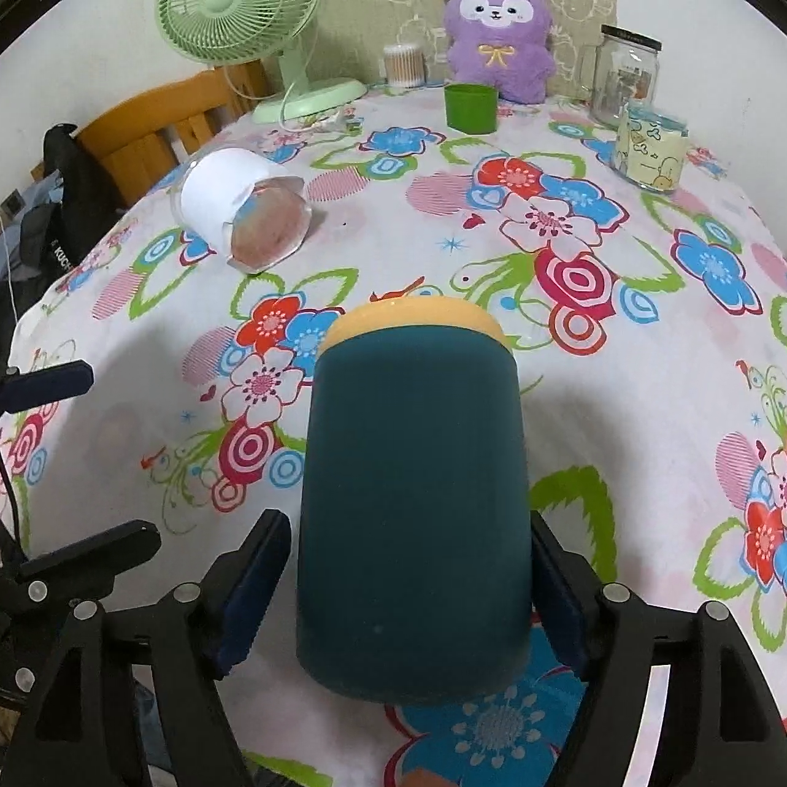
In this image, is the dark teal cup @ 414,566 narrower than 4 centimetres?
no
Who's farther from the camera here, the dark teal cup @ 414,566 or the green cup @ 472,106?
the green cup
